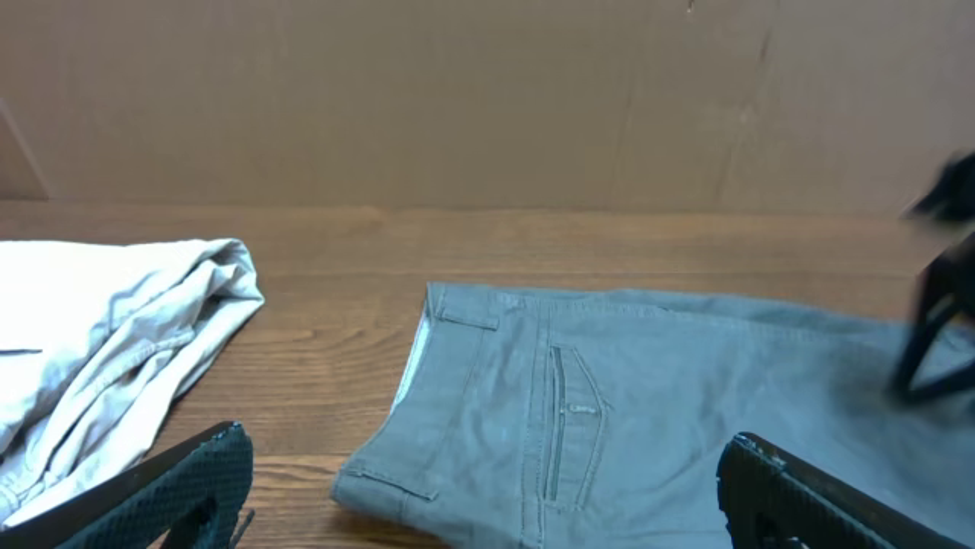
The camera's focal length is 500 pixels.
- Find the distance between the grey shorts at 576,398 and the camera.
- about 13.3 in
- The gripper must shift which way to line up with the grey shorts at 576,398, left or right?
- right
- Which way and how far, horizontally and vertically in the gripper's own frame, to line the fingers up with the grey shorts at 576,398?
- right by 2.4 in and down by 6.0 in
